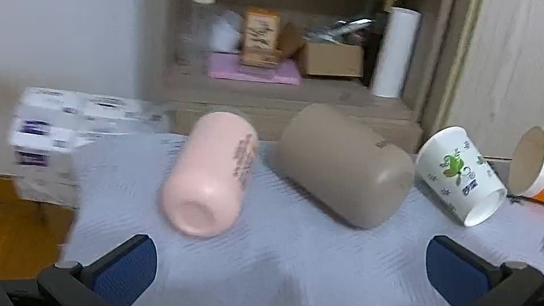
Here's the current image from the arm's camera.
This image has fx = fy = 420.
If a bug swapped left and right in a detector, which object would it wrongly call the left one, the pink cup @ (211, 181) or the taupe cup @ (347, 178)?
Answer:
the taupe cup
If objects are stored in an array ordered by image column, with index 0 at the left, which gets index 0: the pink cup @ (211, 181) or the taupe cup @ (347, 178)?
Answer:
the pink cup
